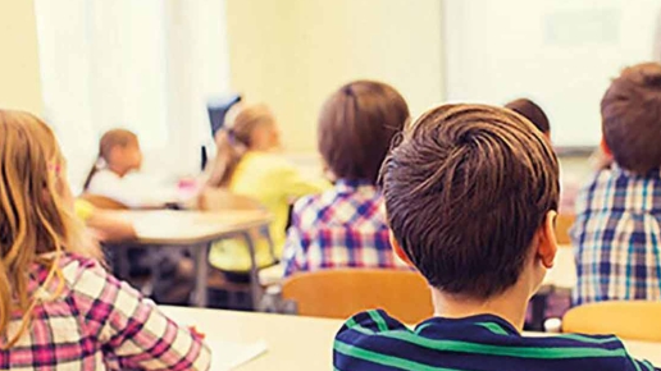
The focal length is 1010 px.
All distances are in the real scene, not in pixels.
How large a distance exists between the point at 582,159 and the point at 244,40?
2.15 m

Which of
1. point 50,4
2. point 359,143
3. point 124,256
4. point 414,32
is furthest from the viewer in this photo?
point 414,32

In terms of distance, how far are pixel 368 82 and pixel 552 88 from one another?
138 inches

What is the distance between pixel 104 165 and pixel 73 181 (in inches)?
34.6

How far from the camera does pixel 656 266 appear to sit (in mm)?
2054

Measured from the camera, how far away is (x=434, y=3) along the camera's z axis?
6.08 metres

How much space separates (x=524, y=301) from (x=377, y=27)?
5279 millimetres

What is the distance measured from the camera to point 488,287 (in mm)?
1112

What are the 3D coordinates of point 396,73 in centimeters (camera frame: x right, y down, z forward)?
(41, -70, 627)

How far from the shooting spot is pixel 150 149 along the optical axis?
19.4 ft

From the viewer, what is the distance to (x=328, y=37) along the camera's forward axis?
6.48 metres

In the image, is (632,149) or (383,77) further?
(383,77)

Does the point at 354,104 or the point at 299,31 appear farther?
the point at 299,31

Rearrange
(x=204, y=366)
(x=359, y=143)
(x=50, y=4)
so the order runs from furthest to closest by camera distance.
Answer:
(x=50, y=4) → (x=359, y=143) → (x=204, y=366)

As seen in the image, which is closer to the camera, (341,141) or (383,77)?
(341,141)

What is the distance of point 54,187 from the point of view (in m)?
1.67

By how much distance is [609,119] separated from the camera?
2111 mm

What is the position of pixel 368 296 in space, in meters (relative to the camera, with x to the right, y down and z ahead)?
(0.08, 0.23, 2.13)

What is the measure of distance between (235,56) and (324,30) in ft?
2.33

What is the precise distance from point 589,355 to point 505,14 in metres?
5.04

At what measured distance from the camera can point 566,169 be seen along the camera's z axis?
584cm

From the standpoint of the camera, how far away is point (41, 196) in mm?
1655

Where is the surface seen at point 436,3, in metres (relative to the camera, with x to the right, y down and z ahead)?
(0.64, -1.11, 6.07)
